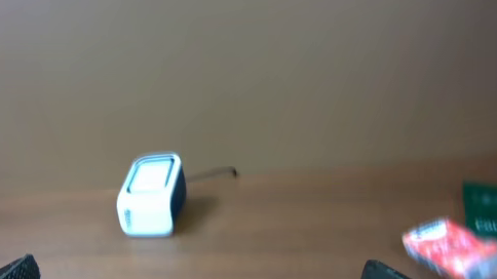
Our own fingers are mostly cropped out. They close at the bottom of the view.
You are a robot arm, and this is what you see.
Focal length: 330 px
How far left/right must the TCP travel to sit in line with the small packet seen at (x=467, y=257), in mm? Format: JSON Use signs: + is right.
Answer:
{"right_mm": 249}
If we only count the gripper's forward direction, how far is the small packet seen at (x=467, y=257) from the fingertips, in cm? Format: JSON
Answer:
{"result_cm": 16.9}
